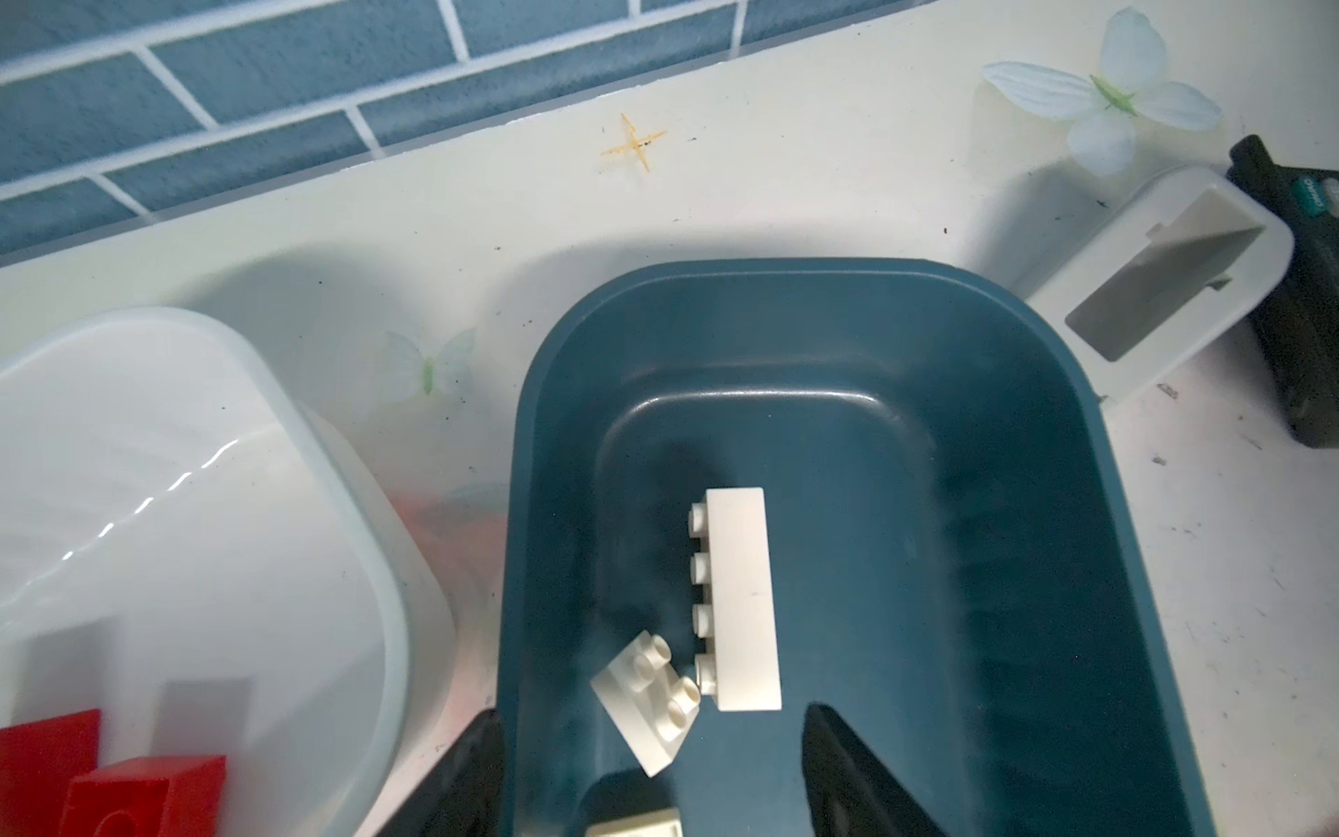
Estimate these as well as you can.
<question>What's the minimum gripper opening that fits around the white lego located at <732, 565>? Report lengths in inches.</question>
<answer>approx. 0.9 inches</answer>
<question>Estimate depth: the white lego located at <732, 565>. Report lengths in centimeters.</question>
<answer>approx. 15.1 centimeters</answer>
